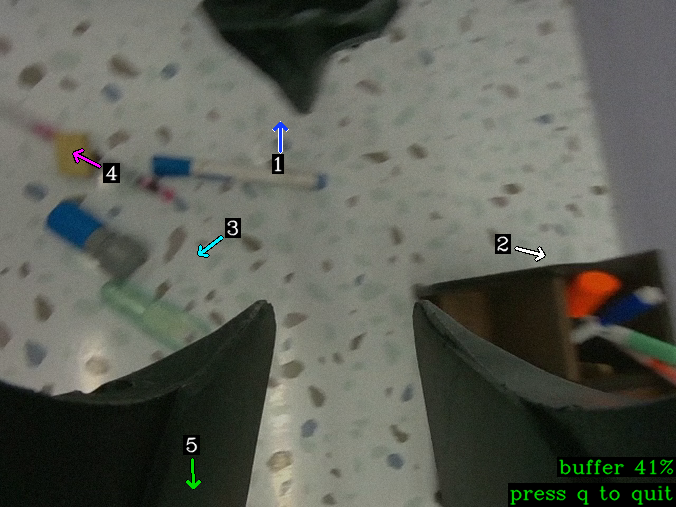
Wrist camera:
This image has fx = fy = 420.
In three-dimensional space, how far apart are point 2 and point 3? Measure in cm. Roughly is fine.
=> Roughly 34 centimetres.
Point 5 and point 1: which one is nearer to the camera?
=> Point 5.
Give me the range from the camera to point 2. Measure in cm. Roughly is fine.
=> Roughly 43 centimetres.
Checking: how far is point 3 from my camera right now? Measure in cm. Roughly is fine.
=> Roughly 34 centimetres.
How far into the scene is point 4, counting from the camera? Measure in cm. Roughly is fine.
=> Roughly 31 centimetres.
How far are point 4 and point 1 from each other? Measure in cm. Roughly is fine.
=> Roughly 17 centimetres.
